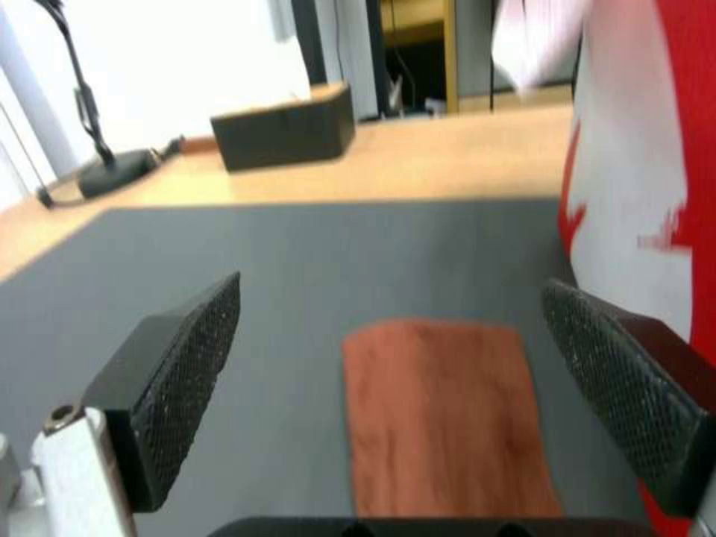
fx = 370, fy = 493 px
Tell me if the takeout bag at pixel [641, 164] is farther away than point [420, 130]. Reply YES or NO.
NO.
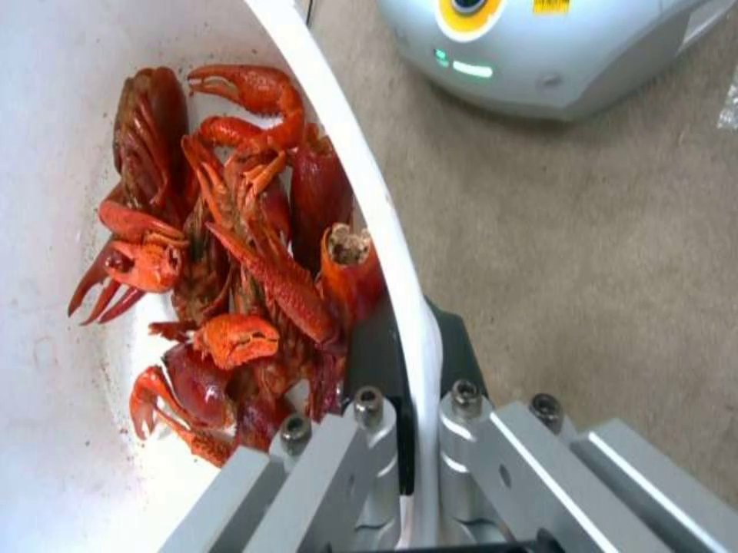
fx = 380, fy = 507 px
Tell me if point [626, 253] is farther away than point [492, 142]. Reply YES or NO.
NO.
